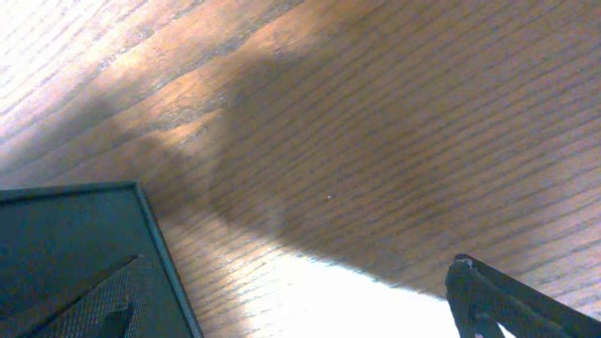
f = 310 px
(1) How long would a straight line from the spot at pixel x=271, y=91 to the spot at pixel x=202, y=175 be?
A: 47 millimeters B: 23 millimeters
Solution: A
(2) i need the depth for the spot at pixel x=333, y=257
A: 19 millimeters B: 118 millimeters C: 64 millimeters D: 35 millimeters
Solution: B
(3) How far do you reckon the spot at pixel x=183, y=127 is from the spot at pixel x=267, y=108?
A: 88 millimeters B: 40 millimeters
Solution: B
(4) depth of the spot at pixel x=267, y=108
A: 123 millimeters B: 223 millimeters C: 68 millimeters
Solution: A
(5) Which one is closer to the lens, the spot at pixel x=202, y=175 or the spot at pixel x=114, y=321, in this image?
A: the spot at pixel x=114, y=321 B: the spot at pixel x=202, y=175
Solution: A
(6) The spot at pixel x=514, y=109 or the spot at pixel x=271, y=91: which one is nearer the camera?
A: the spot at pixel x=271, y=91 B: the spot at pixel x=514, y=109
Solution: B
